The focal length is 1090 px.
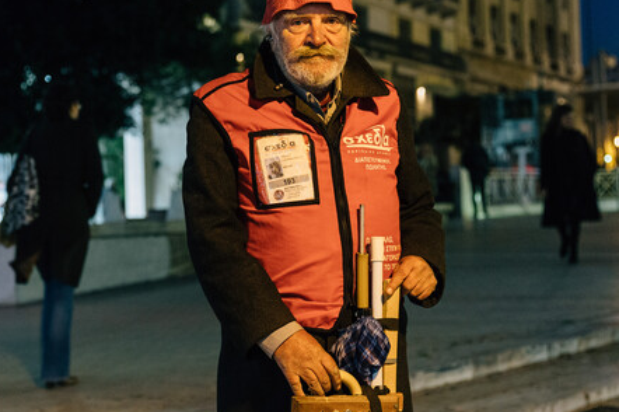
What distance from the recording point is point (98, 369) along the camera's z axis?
7.09m

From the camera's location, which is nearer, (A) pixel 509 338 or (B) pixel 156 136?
(A) pixel 509 338

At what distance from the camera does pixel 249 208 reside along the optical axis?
2.62 metres

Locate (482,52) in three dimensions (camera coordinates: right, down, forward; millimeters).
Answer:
(8038, -7130, 50799)

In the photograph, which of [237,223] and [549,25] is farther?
[549,25]

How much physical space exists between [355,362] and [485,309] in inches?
293

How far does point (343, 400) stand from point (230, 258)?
0.43 meters

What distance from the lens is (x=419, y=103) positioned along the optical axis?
44.3m

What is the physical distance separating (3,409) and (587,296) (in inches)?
246

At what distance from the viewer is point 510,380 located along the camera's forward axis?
22.6 feet

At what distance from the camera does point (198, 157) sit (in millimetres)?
2620

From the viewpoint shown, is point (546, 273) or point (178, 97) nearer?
point (546, 273)

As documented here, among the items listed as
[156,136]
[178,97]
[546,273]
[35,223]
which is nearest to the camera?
[35,223]

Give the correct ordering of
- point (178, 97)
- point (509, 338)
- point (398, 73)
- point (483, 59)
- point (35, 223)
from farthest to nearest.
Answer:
1. point (483, 59)
2. point (398, 73)
3. point (178, 97)
4. point (509, 338)
5. point (35, 223)

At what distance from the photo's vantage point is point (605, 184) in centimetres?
3513

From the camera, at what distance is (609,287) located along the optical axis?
1103 cm

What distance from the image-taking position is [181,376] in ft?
21.9

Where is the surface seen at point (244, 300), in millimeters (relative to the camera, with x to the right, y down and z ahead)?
(-151, 219, 2523)

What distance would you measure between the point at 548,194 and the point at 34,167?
8556mm

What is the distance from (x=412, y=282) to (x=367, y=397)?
357 millimetres

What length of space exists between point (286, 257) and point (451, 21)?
47263 millimetres

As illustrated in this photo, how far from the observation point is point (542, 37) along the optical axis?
5748cm

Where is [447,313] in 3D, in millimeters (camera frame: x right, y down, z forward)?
(1204, 935, 9532)
